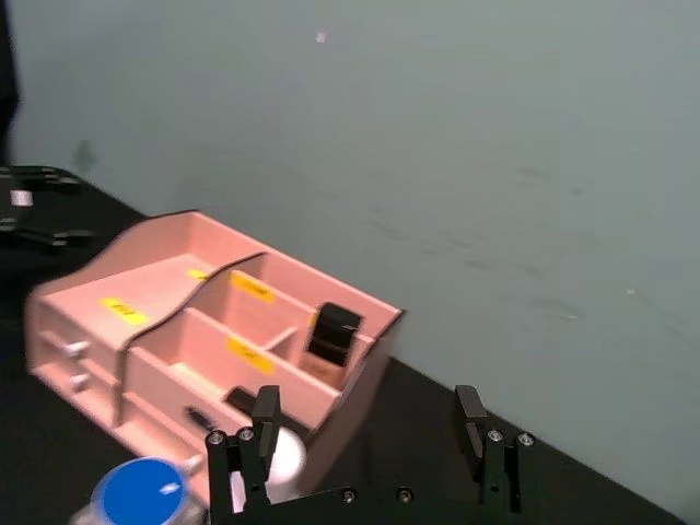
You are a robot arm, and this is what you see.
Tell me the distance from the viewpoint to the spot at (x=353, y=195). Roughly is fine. about 580 millimetres
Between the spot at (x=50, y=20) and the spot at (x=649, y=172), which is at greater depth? the spot at (x=50, y=20)
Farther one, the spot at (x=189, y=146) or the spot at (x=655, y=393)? the spot at (x=189, y=146)
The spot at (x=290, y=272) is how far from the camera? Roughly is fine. about 461 millimetres
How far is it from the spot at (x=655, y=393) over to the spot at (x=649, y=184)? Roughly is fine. about 226 millimetres
